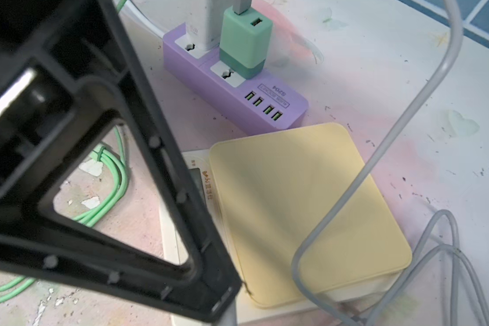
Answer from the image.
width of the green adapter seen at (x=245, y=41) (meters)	0.046
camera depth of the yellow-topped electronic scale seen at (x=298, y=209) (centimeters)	21.9
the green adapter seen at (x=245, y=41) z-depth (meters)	0.261
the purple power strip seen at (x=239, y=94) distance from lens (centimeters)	28.4
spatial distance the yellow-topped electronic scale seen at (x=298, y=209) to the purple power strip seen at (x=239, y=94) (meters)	0.124
